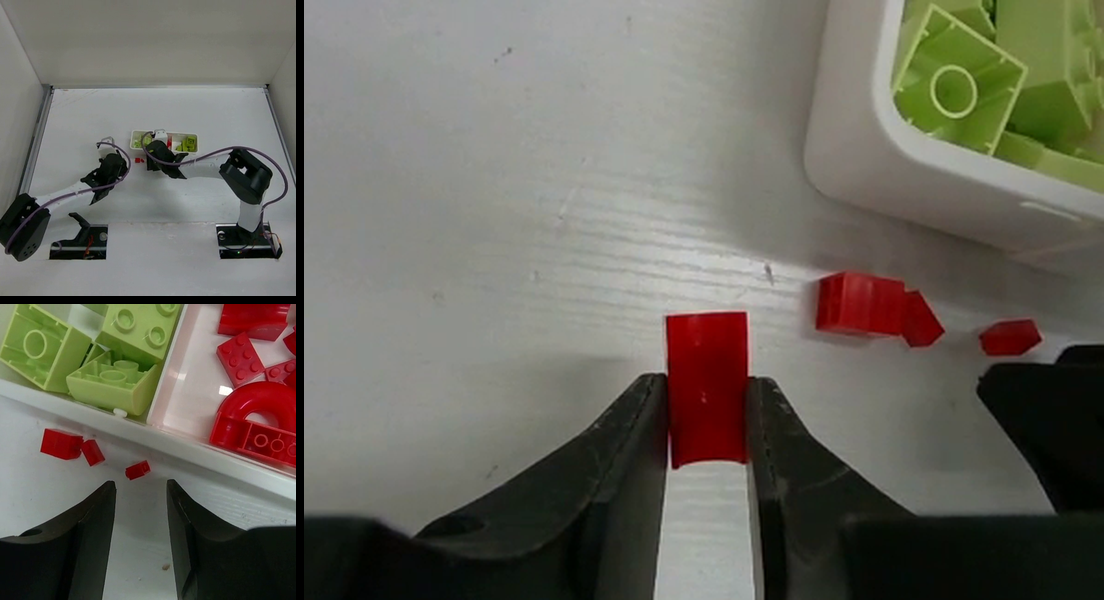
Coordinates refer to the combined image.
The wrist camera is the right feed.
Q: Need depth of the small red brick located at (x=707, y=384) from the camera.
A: About 144 millimeters.
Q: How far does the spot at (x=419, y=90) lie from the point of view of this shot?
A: About 188 millimeters.
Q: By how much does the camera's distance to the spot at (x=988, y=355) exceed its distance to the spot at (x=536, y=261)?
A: About 36 millimeters.
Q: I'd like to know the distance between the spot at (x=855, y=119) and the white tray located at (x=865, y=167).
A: About 15 millimeters.
